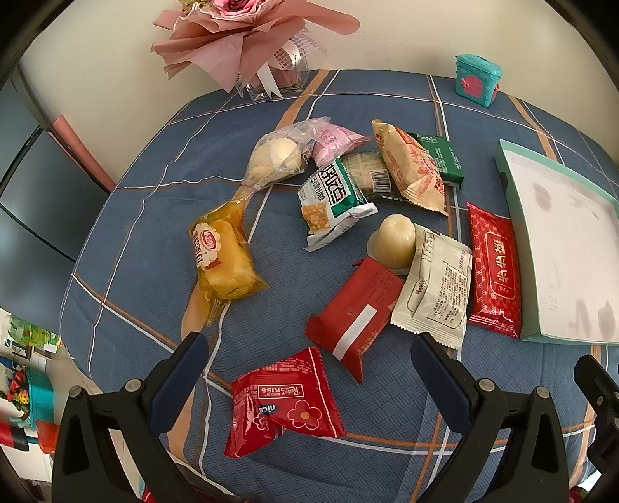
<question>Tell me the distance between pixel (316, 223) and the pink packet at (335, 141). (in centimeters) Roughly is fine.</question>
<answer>About 10 cm, straight-line.</answer>
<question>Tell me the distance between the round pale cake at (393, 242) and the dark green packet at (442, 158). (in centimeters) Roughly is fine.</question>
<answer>About 12 cm, straight-line.</answer>
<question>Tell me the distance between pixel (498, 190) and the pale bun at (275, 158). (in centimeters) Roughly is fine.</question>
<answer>About 25 cm, straight-line.</answer>
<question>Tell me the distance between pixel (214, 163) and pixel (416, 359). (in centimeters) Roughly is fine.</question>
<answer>About 34 cm, straight-line.</answer>
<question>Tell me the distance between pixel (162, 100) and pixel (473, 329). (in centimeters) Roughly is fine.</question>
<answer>About 92 cm, straight-line.</answer>
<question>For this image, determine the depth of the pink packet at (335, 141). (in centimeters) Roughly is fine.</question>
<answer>23 cm, roughly.</answer>
